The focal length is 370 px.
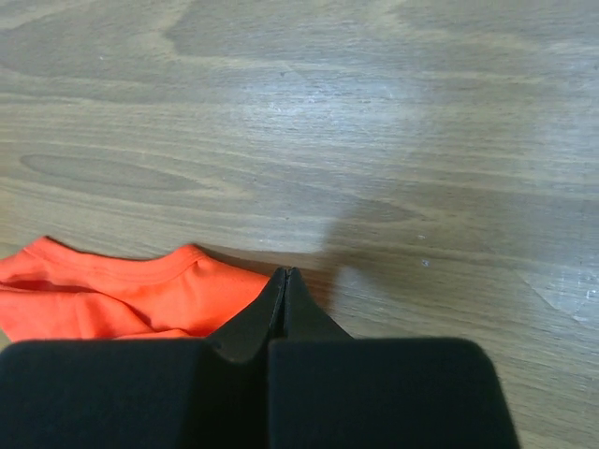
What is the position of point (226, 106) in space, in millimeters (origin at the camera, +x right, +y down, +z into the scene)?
(-34, -55, 168)

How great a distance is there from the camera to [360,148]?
147 millimetres

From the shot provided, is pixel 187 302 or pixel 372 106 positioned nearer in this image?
pixel 372 106

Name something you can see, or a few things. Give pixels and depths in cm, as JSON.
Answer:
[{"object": "orange neckline", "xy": [140, 271], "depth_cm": 22.1}]

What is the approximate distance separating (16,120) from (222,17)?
175 mm

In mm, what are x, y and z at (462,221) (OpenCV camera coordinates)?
(61, -2, 138)

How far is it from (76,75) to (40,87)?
0.114 ft

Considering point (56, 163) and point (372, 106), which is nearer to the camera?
point (372, 106)

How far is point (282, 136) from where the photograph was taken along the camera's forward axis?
0.160 metres

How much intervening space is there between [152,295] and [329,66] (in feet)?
0.534

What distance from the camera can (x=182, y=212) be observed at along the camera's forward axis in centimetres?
19.8

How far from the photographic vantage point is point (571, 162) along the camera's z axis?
119 mm

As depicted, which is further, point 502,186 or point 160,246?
point 160,246

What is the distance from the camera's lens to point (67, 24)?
197 millimetres

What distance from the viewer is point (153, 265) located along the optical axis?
21.5 cm

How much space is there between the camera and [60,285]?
0.845ft

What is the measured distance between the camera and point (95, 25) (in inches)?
7.42

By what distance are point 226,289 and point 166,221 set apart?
5.3 centimetres
